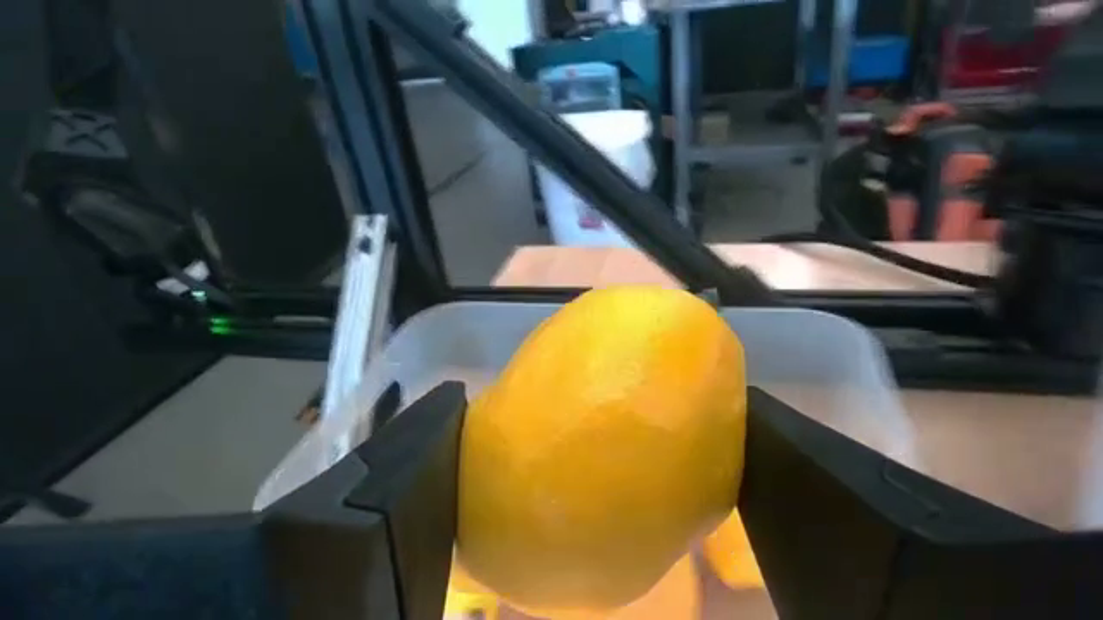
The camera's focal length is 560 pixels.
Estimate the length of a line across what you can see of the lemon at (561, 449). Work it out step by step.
Physical span ≈ 4.7 cm
Edge pixels: (462, 446), (741, 457)
Span in the image = √((741 - 462)² + (457 - 446)²) = 279 px
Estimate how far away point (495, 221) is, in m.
2.59
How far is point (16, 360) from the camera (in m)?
1.49
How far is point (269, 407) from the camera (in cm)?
174.2
